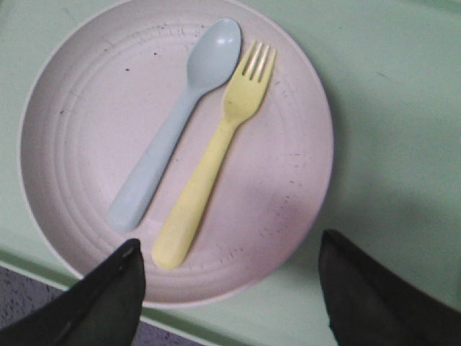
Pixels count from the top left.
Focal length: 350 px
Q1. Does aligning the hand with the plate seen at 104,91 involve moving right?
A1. no

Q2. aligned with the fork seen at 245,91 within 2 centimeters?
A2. no

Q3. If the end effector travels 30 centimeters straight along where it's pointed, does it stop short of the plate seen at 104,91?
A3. no

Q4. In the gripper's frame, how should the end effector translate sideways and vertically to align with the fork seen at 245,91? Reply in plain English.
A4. The alignment correction needed for the fork seen at 245,91 in the gripper's own frame is 0.8 centimeters right and 3.3 centimeters up.

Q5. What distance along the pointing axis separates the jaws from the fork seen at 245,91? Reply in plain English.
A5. Along the tool axis, the fork seen at 245,91 sits beyond the tool tip by 14.4 centimeters.

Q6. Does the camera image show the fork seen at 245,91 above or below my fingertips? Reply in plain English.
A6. The fork seen at 245,91 appears above the fingertips in the camera image.

